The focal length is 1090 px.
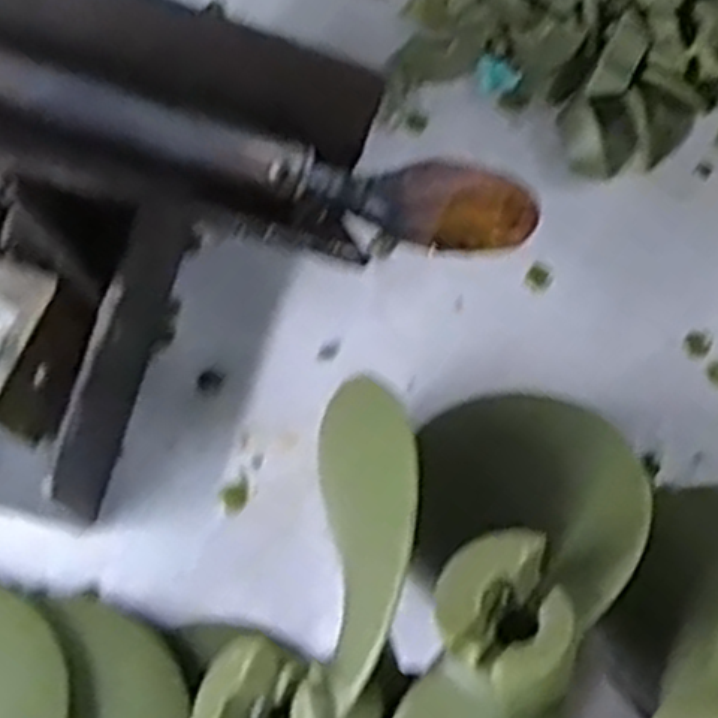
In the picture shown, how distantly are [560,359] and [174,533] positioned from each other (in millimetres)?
117

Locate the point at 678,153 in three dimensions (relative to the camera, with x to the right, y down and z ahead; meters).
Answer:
(0.096, -0.062, 0.322)

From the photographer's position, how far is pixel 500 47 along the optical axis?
331 mm

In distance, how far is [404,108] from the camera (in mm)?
334

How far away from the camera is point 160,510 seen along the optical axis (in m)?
0.30

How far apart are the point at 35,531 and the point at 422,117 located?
164 millimetres

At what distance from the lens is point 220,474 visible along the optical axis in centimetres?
30.8

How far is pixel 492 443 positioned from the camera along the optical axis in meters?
0.27

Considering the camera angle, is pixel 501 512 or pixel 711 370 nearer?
pixel 501 512

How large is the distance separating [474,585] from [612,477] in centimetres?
5.2

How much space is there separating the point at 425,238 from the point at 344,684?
10.5 centimetres

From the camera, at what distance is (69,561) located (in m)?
0.30

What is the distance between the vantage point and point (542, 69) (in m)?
0.33

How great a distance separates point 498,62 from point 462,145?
0.092 feet

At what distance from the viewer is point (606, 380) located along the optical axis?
0.30 meters

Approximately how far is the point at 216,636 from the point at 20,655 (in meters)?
0.05

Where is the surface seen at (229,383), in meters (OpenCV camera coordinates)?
(-0.036, 0.007, 0.314)

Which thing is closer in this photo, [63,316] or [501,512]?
[501,512]

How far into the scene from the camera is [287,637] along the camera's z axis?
0.29 metres

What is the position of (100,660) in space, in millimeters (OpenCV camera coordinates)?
(-63, 74, 275)

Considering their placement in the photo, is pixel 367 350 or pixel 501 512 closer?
pixel 501 512
